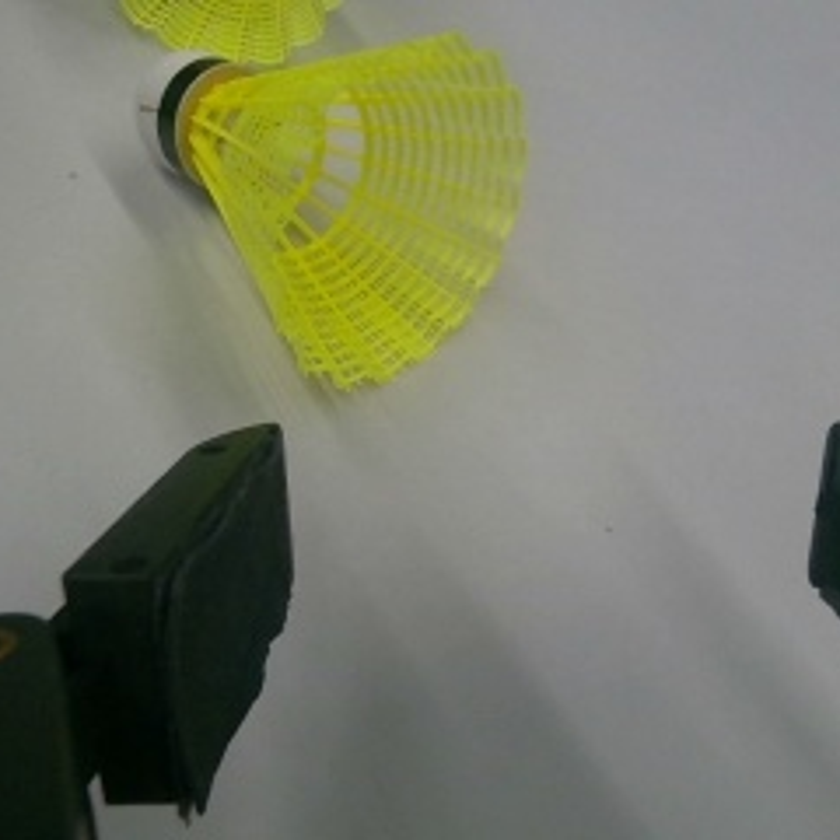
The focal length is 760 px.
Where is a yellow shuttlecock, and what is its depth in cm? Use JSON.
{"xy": [355, 155], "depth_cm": 17.5}
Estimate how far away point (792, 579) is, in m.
0.157
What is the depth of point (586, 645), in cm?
13.7
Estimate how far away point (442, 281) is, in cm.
16.7
